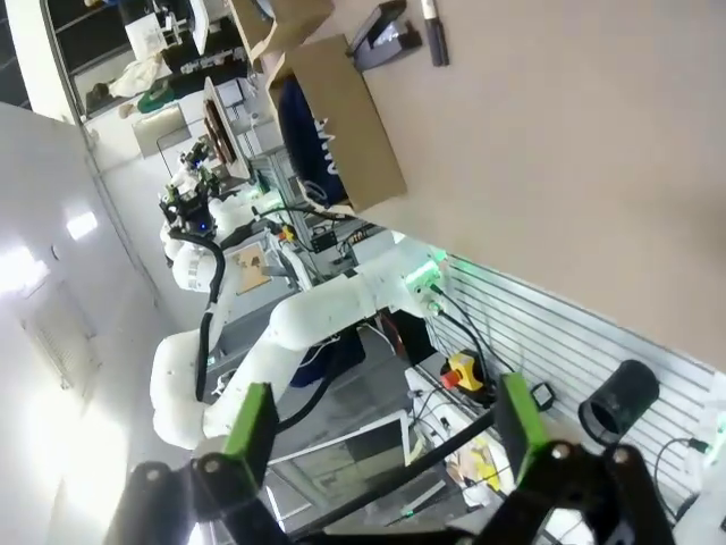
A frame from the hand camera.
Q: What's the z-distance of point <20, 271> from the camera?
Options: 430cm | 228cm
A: 228cm
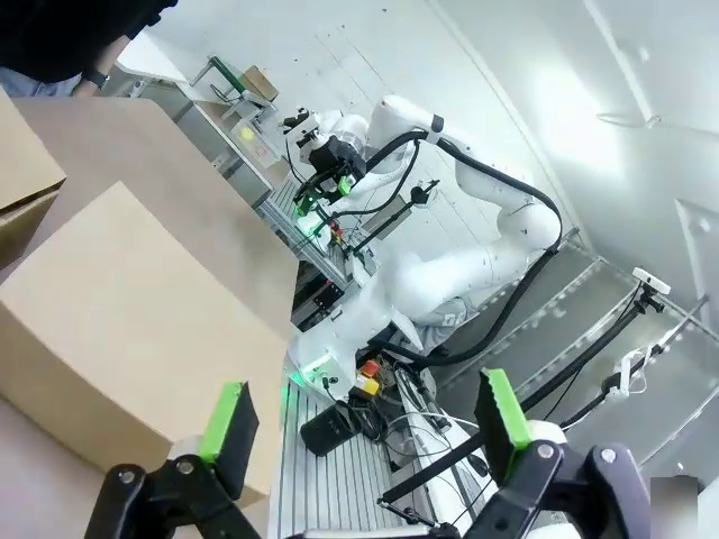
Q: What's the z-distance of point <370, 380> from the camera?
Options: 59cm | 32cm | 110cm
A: 110cm
